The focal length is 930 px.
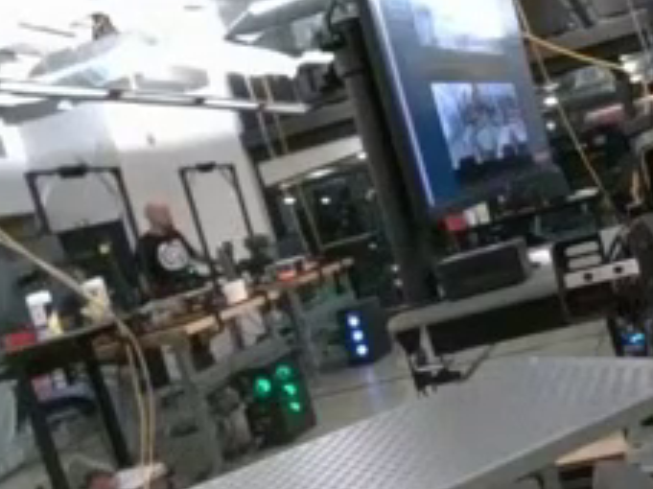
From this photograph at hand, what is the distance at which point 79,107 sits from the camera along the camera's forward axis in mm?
5245

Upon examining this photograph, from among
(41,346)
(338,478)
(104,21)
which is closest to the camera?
(338,478)

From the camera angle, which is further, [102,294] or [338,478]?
[102,294]

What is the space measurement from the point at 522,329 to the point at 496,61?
0.515 m

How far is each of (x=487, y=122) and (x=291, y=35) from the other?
3930mm

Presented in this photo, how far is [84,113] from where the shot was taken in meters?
5.247

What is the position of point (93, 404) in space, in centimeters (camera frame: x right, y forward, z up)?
(-102.8, 433.3, -72.7)

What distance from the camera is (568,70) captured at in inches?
179.66

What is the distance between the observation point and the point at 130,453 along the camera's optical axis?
4.358 m

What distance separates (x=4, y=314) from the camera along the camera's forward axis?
167.18 inches

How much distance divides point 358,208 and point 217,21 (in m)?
1.231

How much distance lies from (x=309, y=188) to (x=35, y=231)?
1404mm

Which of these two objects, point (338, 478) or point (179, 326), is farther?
point (179, 326)

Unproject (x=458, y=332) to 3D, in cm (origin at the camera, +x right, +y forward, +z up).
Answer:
(17.5, 120.5, -11.5)

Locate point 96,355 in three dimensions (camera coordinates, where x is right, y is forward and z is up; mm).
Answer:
(-985, 4229, -493)

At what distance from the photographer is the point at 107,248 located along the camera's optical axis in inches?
188.04

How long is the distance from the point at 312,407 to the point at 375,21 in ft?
12.841

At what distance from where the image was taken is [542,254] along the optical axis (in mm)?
1300

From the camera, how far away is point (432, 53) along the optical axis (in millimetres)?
1250

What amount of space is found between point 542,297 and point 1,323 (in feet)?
11.457

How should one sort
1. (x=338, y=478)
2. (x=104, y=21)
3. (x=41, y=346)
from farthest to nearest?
(x=104, y=21), (x=41, y=346), (x=338, y=478)

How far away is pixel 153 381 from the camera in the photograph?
4.507m
